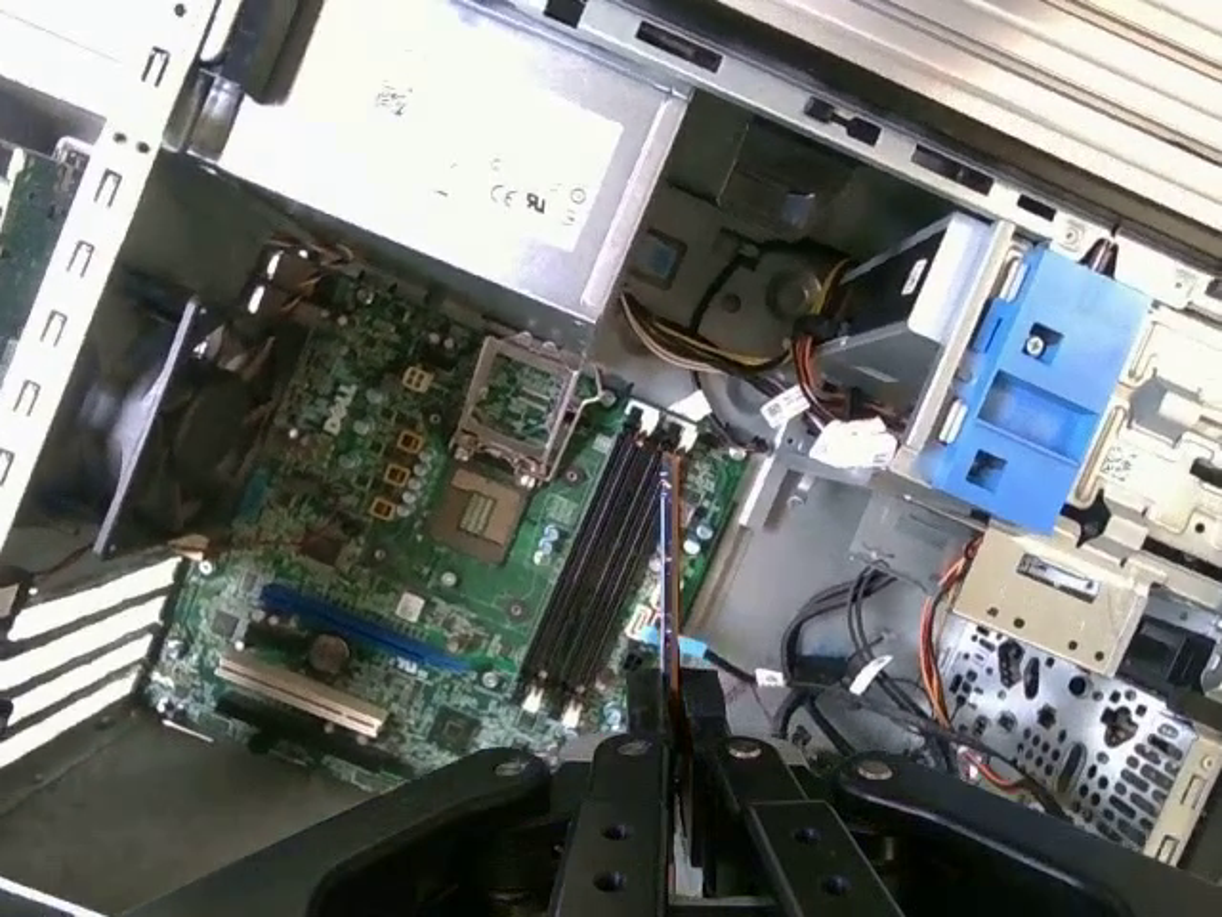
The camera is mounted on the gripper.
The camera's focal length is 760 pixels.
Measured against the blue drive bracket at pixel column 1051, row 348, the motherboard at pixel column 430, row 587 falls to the left in the image.
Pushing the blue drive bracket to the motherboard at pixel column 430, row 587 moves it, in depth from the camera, farther
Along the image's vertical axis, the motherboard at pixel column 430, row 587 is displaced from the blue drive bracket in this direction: down.
